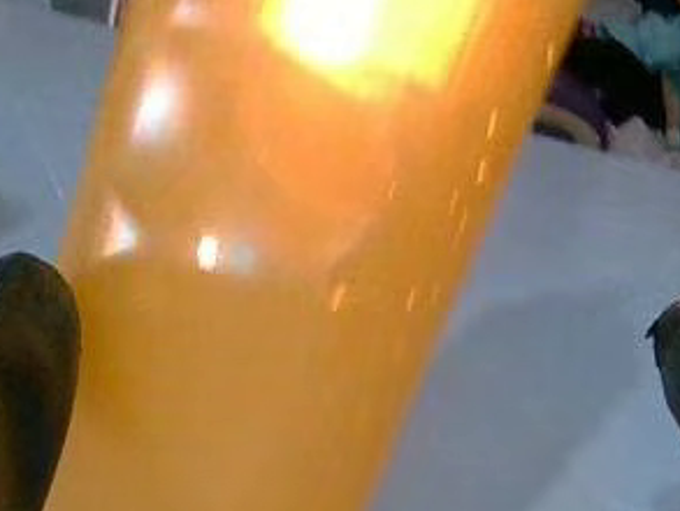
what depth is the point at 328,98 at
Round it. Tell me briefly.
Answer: Somewhere near 0.09m.
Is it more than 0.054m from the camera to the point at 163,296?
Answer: yes
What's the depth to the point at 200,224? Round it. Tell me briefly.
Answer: About 0.10m from the camera.
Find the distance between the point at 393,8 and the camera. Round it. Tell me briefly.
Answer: I'd say 0.09m.
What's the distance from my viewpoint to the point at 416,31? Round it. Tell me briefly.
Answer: That's 0.09m.
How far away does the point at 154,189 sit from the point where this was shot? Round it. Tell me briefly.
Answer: The point at 154,189 sits about 0.10m away.
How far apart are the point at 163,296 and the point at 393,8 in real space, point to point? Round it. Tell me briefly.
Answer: I'd say 0.04m.
